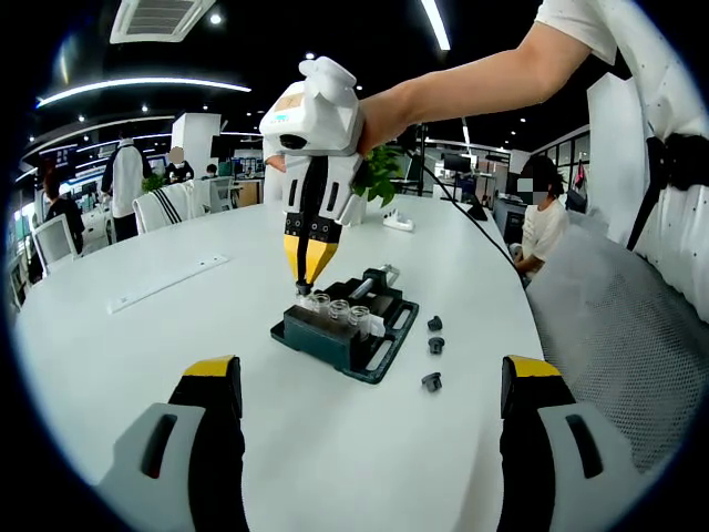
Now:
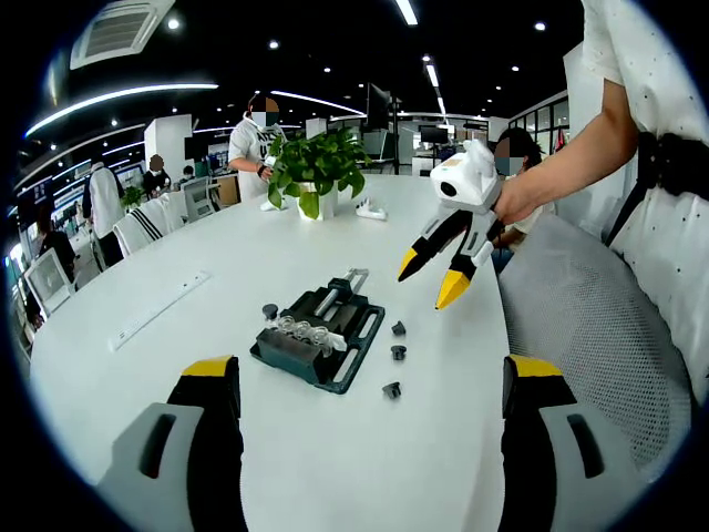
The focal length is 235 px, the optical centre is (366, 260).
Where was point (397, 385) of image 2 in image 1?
[438, 375]
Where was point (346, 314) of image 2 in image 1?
[381, 303]
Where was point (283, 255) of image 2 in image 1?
hidden
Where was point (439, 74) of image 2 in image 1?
hidden
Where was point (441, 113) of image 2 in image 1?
[465, 142]
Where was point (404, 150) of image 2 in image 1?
[427, 176]
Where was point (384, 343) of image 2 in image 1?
[420, 337]
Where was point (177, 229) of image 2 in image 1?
[198, 217]
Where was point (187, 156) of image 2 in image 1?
[213, 155]
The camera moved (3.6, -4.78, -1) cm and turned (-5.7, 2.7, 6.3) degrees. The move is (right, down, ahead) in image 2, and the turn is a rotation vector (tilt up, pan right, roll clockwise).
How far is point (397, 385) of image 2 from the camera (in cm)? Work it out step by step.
Match in image 1: (438, 375)
Lens distortion: too large to triangulate
Depth ≈ 21.2 cm
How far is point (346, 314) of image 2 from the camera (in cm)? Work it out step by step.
Match in image 1: (381, 303)
Lens distortion: small
Corrected for the turn = (381, 303) rotated by (5.7, -2.7, -6.3) degrees = (373, 278)
Parallax in y = 278 − 314 = -36 px
Pixels from centre = 278 − 260 = 18 px
Depth = (focal length × move down − pixels from centre × move ahead) ÷ parallax = (235 × (-4.78) − 18 × (-1)) ÷ (-36) = (-1123.3 − (-18)) ÷ (-36) = -1105.3 ÷ (-36) = 30.7 cm
